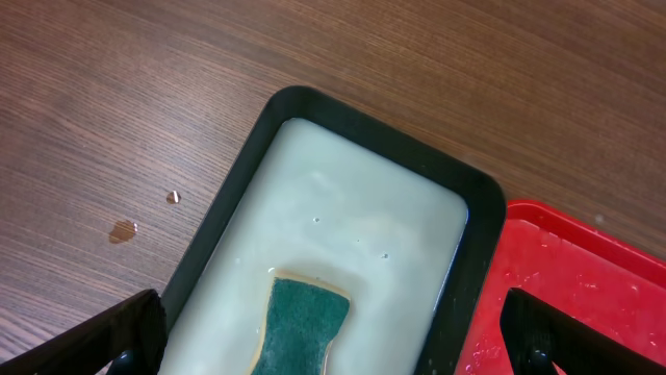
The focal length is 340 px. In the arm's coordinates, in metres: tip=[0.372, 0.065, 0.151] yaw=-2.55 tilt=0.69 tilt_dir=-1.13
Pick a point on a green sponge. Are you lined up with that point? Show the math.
Green sponge: pixel (308, 305)
Where the gripper would land, going straight down: (306, 281)
Error right in the image ≈ 0.003 m
Error up in the image ≈ -0.017 m
Image right, in the arm's axes = (cos(yaw), sin(yaw)) = (cos(-2.55), sin(-2.55)) = (-0.830, -0.558)
Image up, in the arm's axes = (-sin(yaw), cos(yaw)) = (0.558, -0.830)
Move = error right · image right + error up · image up = 0.003 · (-0.830, -0.558) + (-0.017) · (0.558, -0.830) = (-0.012, 0.012) m
Target = tip + move = (0.372, 0.065) + (-0.012, 0.012) = (0.360, 0.077) m
Distance to move = √((-0.012)² + 0.012²) = 0.017 m
Lined up (within 0.02 m)? 0.017 < 0.02, so yes
